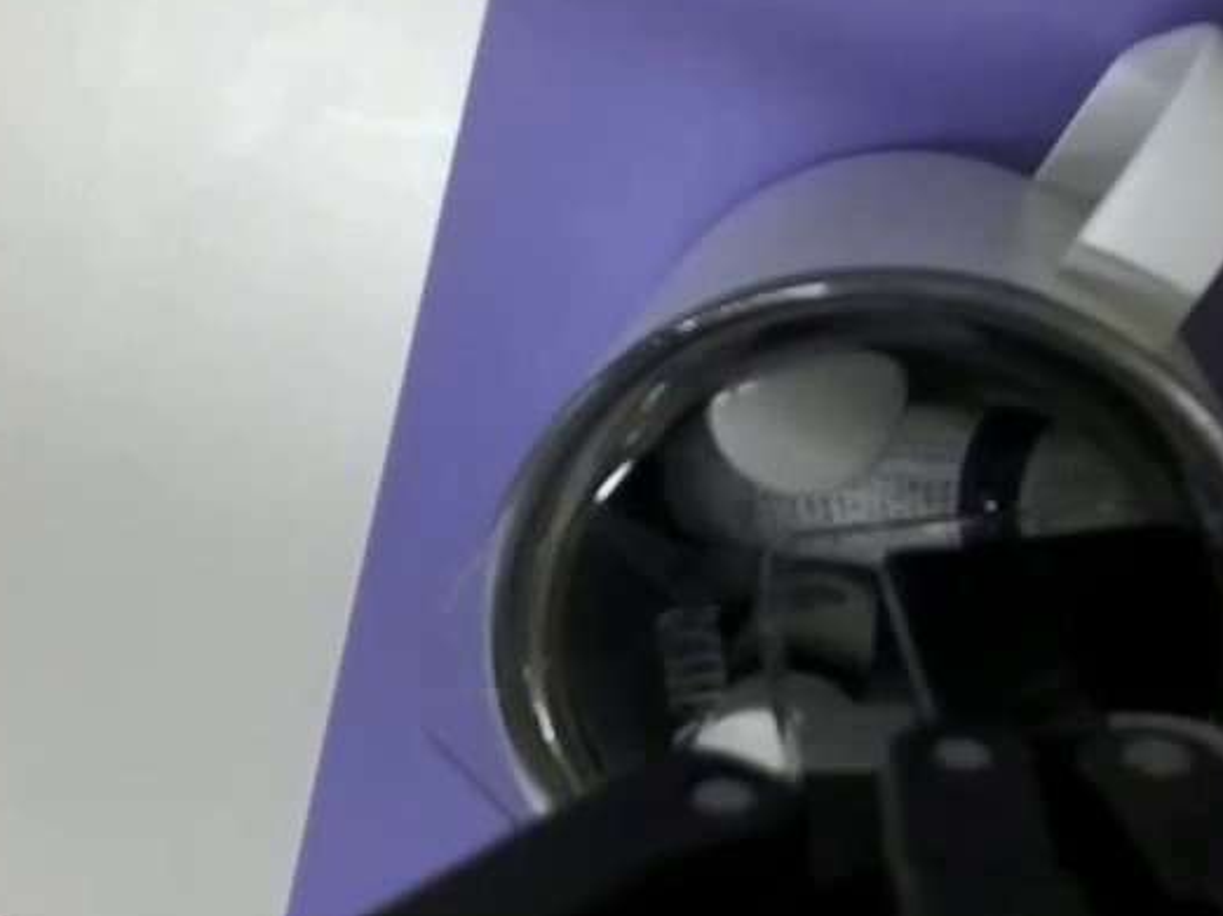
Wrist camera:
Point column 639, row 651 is 9.1 centimetres above the table.
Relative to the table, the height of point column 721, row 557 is 8.2 centimetres.
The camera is 26.4 centimetres above the table.
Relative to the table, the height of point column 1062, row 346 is 9.2 centimetres.
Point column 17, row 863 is 0.0 centimetres above the table.
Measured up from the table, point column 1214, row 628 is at 9.3 centimetres.
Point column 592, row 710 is 9.5 centimetres above the table.
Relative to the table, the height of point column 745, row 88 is 0.0 centimetres.
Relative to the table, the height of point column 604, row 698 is 9.4 centimetres.
